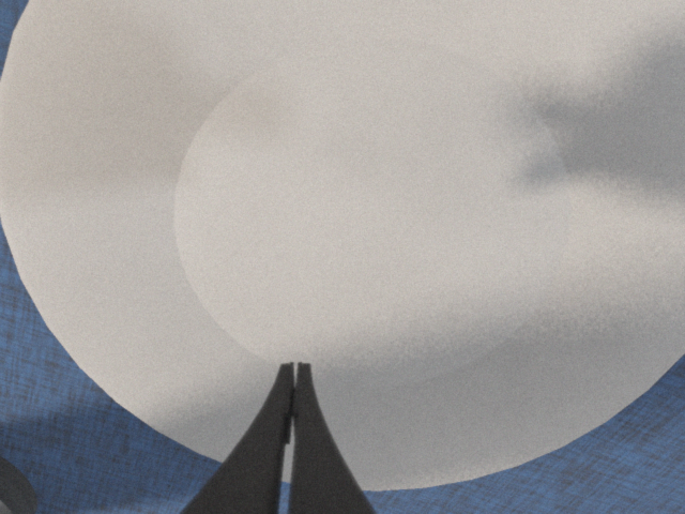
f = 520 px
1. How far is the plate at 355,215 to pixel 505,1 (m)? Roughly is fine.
Close to 0.08 m.
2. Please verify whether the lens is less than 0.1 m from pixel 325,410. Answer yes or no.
No.
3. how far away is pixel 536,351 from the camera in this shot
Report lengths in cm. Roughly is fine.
That's 21 cm.
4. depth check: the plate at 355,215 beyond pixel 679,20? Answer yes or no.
Yes.
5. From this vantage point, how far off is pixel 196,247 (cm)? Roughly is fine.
Close to 19 cm.
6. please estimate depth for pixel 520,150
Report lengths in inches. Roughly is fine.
It's roughly 7 in from the lens.
